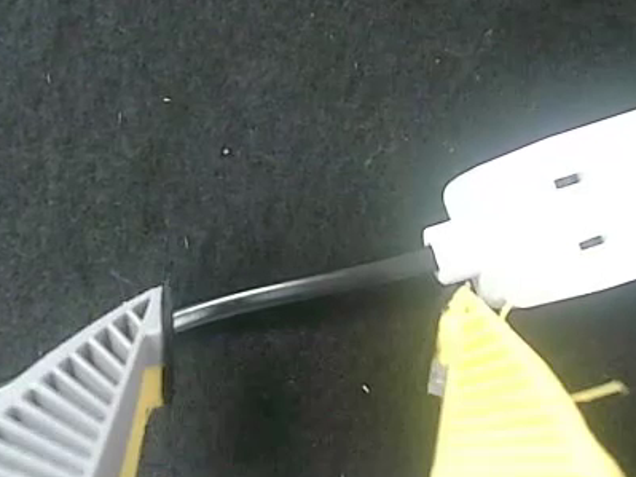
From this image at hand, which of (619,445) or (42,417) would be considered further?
(619,445)

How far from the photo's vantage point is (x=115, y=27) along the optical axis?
160 mm

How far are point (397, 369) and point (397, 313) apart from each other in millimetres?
11

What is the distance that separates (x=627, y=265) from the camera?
0.14m

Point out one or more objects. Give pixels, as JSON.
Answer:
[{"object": "black cable", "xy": [243, 303]}]

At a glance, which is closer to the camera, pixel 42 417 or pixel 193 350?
pixel 42 417

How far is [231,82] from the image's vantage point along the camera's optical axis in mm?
160

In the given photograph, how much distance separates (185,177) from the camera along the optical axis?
155mm

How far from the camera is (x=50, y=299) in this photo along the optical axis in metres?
0.15

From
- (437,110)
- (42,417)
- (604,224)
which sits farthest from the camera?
(437,110)

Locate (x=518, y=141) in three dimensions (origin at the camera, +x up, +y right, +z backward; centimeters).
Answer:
(2.1, 4.3, -16.3)

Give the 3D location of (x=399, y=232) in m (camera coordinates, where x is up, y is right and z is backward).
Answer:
(0.001, 0.017, -0.157)

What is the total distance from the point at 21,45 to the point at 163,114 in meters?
0.04

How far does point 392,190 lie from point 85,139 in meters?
0.07

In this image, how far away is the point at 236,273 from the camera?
0.15 m

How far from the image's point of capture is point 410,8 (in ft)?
0.55

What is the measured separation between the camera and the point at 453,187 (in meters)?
0.15
